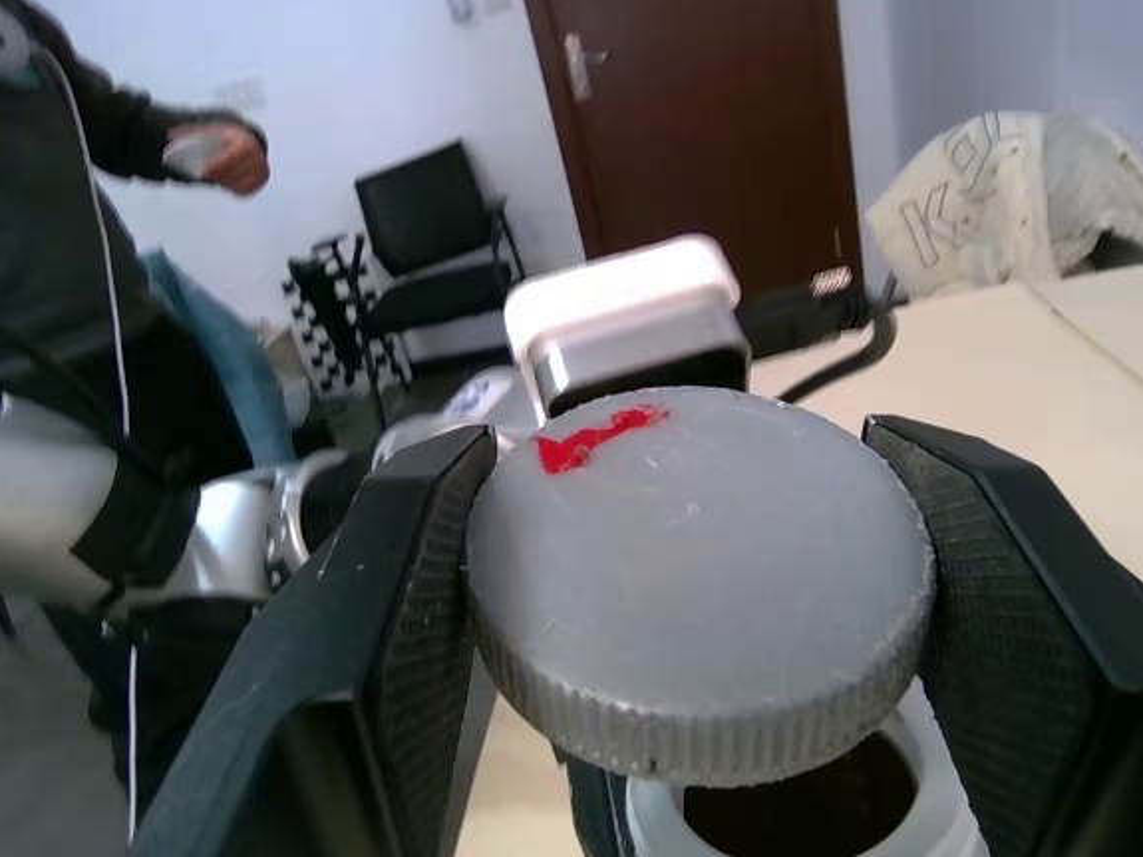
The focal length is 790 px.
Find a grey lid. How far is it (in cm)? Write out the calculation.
Pixel: (702, 597)
Edge pixels: (469, 548), (924, 624)
Span in the image = √((924 - 469)² + (624 - 548)²) = 461 px
True span ≈ 4.6 cm
Distance from the camera = focal length × true span / span in the image = 790 × 4.6 / 461 = 7.9 cm
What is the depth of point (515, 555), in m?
0.081
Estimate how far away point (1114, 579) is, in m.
0.064
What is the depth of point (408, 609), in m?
0.066
